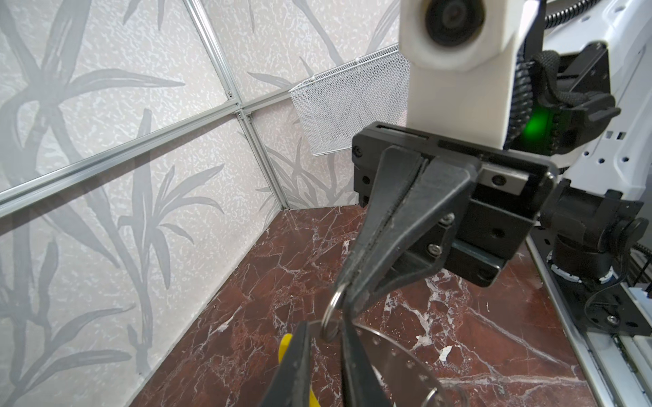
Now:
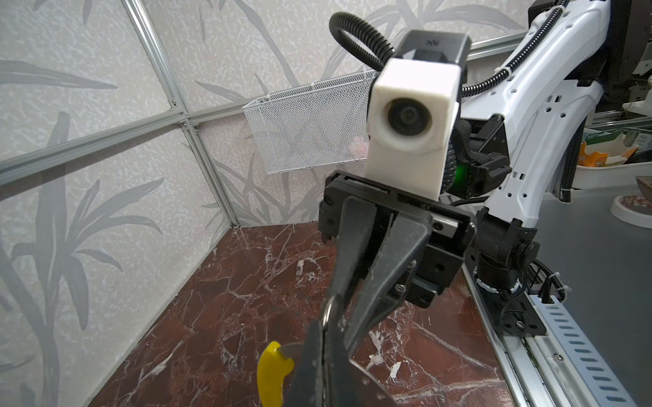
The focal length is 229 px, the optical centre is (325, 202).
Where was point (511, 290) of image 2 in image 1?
[601, 280]
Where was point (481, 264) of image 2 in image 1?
[558, 247]
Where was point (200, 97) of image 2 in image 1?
[251, 87]
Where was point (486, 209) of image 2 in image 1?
[567, 181]
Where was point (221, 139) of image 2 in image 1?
[271, 126]
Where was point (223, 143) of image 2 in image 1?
[273, 130]
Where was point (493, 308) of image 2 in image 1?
[573, 299]
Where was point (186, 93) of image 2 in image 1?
[240, 85]
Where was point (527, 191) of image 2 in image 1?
[630, 154]
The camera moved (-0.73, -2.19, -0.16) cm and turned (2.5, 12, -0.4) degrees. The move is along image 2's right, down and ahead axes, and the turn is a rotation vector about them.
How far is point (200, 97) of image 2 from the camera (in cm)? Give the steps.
In image 1: (251, 87)
Lens distortion: small, but non-square pixels can throw off triangulation
Depth by eye ≈ 69.3 cm
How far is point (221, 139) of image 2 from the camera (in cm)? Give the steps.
In image 1: (271, 126)
Lens distortion: small
Corrected for the turn = (271, 126) rotated by (-2.5, -12, 0.4) degrees = (219, 131)
Shift in y = 131 − 139 = -8 px, too small to triangulate
Depth by eye ≈ 75.2 cm
